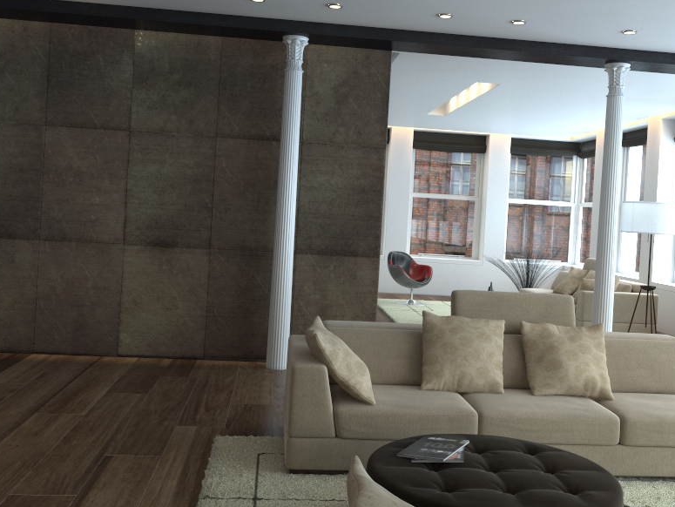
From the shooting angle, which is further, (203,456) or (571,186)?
(571,186)

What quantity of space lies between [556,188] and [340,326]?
10703mm

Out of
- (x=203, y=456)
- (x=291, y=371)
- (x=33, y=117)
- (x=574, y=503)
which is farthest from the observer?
(x=33, y=117)

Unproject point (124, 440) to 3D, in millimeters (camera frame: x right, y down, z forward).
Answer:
(-1229, 1076, 4552)

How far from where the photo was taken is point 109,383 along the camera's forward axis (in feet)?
19.5

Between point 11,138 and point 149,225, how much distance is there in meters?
1.39

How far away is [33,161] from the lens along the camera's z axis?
6.81m

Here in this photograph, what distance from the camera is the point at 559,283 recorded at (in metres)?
11.9

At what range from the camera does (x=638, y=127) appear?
11810 mm

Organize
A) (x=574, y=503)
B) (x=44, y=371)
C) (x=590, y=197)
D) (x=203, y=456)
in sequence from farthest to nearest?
(x=590, y=197) → (x=44, y=371) → (x=203, y=456) → (x=574, y=503)

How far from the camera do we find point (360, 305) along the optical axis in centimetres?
711

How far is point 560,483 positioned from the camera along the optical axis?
3088 mm

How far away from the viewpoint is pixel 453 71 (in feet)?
27.2

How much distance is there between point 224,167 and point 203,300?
3.94ft

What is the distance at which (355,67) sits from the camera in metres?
6.99

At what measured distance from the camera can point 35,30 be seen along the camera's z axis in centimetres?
675

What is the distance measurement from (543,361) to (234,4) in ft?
12.0

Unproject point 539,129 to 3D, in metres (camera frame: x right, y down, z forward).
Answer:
(3.39, -2.08, 12.78)

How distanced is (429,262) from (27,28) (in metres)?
8.75

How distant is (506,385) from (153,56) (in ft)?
14.0

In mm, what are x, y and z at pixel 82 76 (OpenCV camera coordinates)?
(-2239, -1557, 6806)

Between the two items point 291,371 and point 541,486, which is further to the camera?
point 291,371

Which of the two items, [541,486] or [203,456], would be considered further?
[203,456]
